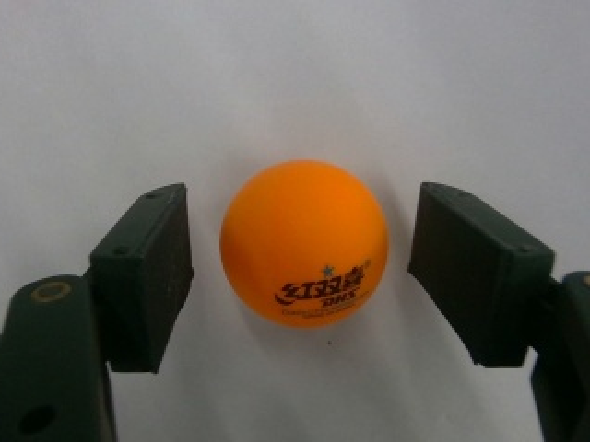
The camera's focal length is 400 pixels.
Question: Is the ping-pong ball seen at 303,231's width under 0.07 m?
Answer: Yep

Question: Can you tell how far the ping-pong ball seen at 303,231 is from the camera in metres? Round it.
Answer: Around 0.08 m

